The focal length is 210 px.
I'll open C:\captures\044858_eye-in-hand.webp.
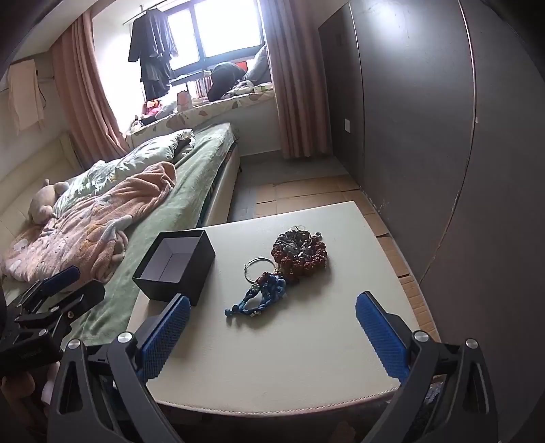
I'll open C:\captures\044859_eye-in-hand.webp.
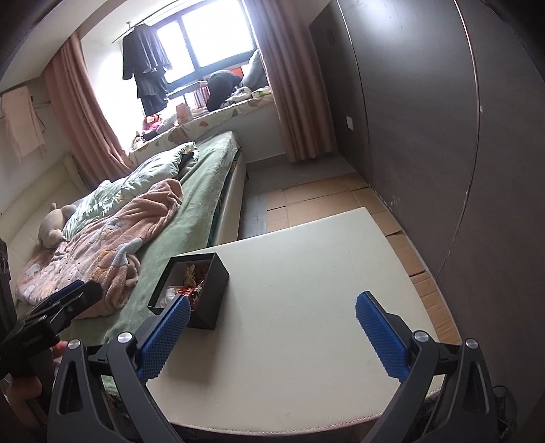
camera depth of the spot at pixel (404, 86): 49.6 cm
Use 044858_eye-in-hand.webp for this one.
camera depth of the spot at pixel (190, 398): 18.5 cm
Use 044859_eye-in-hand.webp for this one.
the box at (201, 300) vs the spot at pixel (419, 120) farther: The spot at pixel (419, 120)
